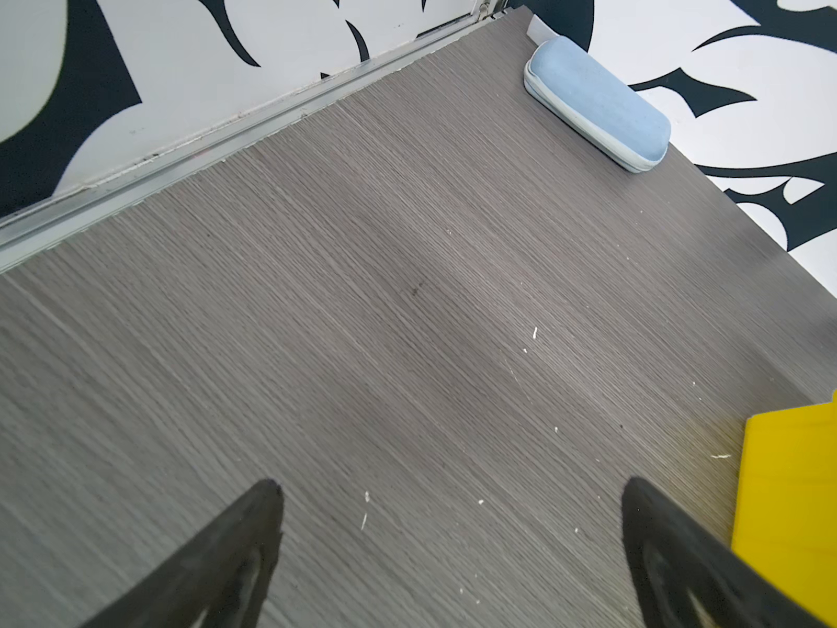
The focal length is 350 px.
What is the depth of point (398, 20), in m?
0.386
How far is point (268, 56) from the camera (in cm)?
29.7
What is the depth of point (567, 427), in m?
0.250
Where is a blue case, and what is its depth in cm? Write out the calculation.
Location: (568, 81)
Edges: (534, 53), (662, 157)
Apparent size = sqrt((662 - 534)**2 + (157 - 53)**2) = 165 px
Actual size ~ 17.1 cm
Depth = focal length * actual size / apparent size = 350 * 17.1 / 165 = 36.3 cm
